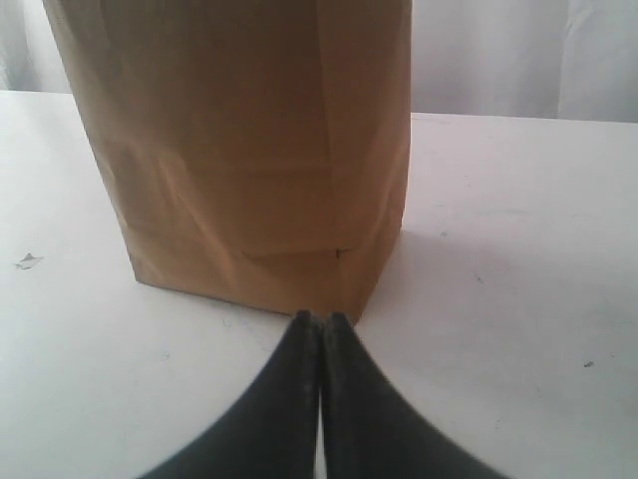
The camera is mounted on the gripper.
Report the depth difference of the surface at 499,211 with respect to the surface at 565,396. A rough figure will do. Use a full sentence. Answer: From the viewpoint, the surface at 499,211 is farther than the surface at 565,396 by approximately 186mm.
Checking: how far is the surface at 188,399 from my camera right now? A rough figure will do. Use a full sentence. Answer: From where the picture was taken, the surface at 188,399 is about 338mm away.
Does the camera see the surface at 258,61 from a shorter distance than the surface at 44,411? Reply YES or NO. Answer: YES
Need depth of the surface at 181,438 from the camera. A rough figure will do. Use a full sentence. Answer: The photo places the surface at 181,438 at a depth of 311mm.
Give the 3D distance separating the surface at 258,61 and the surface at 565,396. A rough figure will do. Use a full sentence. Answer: The distance of the surface at 258,61 from the surface at 565,396 is about 274mm.
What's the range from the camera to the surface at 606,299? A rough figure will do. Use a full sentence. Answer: The surface at 606,299 is at a depth of 373mm.
